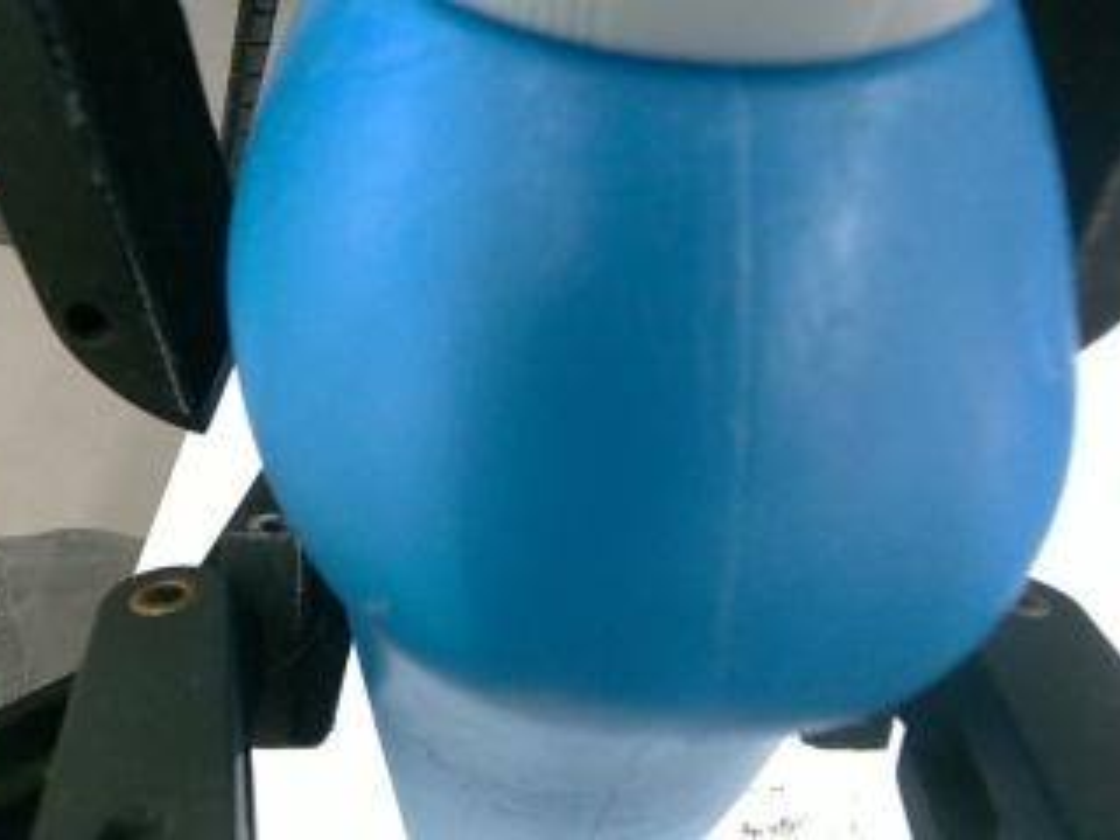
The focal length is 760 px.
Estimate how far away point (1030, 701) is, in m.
0.061
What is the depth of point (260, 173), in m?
0.056
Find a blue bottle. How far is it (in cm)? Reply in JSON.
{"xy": [656, 327], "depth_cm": 4.7}
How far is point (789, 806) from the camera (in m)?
0.246
